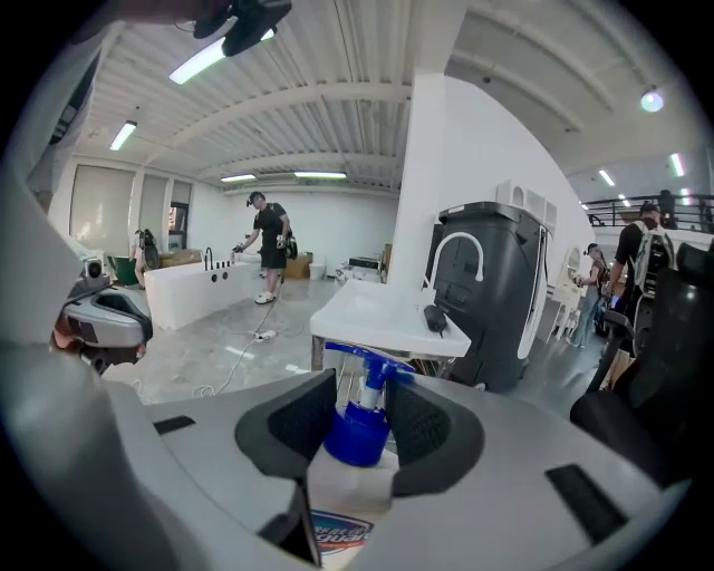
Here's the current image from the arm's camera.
(1) How far from the camera would you say the spot at <348, 148> is? Answer in meters.
Solution: 3.0
(2) From this vantage point, how far off is the spot at <302, 180>? Answer in meters.
Solution: 4.5
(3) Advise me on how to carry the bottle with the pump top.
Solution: Keep it upright and avoid pressing the pump.
(4) Say whether the tap at <481, 255> sits closer to the lens than the spot at <299, 319> does. Reply YES or NO.
Solution: YES
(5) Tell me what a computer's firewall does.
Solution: filters network traffic
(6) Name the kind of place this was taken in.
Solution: a large indoor workspace
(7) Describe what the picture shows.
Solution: A gripper holds a bottle with a blue pump top in a bright white room with a sink, a white bathtub, a large dark bin and several people.
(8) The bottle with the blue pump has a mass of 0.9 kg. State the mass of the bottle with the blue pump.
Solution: The bottle with the blue pump has a mass of 0.9 kg.
(9) The spot at <229, 319> or the spot at <292, 293>: which one is nearer the camera?
Solution: spot at <229, 319>
